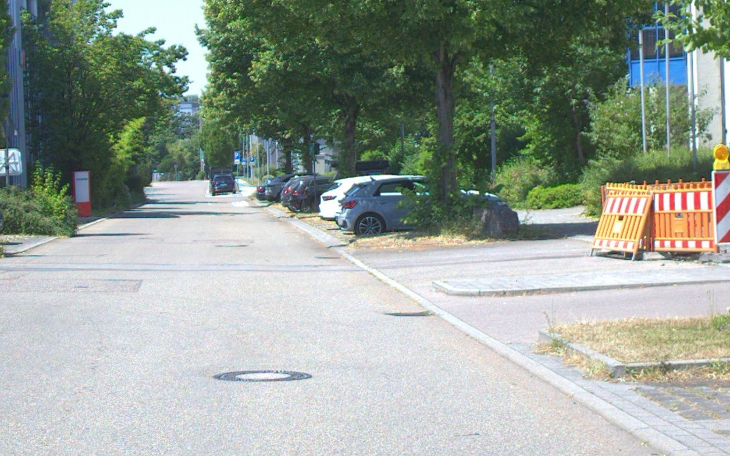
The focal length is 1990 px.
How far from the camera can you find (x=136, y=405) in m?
14.4

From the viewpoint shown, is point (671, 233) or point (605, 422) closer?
point (605, 422)

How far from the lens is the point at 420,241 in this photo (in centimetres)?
4133

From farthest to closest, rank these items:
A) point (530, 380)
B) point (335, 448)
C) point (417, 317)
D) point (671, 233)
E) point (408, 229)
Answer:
point (408, 229), point (671, 233), point (417, 317), point (530, 380), point (335, 448)

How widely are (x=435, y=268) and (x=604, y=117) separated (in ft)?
94.0

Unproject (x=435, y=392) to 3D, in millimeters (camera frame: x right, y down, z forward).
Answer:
(530, 1227, 14980)

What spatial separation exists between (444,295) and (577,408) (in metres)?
12.5

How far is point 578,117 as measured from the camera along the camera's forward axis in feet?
198

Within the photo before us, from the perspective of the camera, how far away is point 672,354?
51.6 feet

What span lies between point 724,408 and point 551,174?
50268mm

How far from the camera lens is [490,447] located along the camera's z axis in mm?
11936

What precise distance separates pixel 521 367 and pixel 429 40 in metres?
25.7

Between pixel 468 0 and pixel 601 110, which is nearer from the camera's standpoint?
pixel 468 0

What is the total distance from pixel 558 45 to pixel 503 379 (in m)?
27.8

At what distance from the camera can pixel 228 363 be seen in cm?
1751

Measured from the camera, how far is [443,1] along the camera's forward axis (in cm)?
3867

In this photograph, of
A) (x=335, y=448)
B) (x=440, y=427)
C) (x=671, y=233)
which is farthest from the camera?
(x=671, y=233)

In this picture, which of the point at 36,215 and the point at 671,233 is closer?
the point at 671,233

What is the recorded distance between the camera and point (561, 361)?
16.9m

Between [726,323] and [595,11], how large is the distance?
2227 centimetres

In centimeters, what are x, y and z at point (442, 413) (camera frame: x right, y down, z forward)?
(54, 127, 1379)

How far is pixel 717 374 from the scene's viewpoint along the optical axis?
1482 cm

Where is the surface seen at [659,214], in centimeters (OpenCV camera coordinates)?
(452, -21, 3074)
